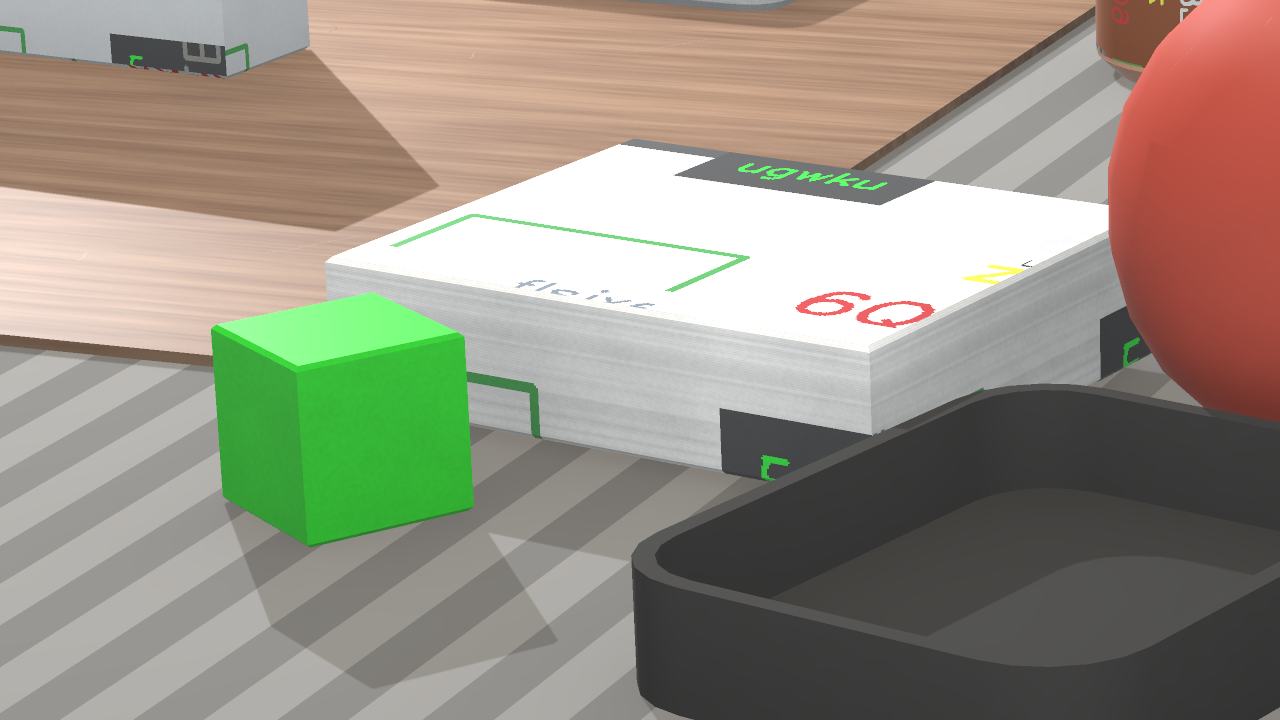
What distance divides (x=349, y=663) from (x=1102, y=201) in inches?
10.09

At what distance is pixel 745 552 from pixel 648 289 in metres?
0.083

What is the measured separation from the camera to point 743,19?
100.8cm

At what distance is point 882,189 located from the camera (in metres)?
0.780

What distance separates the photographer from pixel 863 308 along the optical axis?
28.14 inches

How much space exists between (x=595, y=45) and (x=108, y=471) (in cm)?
27.6

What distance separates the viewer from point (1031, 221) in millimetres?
757

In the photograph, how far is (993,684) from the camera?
593mm

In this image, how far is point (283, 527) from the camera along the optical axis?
705mm

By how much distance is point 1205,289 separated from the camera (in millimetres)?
687

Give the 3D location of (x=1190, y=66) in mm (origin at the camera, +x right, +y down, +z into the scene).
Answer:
(81, -43, 694)

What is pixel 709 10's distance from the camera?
1.018 m

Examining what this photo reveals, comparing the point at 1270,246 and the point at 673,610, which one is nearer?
the point at 673,610

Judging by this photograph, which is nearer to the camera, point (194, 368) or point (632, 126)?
point (194, 368)

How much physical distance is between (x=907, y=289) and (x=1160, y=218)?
49 millimetres

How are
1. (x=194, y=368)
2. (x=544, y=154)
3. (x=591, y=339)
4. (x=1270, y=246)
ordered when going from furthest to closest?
(x=544, y=154) → (x=194, y=368) → (x=591, y=339) → (x=1270, y=246)

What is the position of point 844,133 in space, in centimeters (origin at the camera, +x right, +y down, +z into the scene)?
(4.0, -4.4, 91.2)
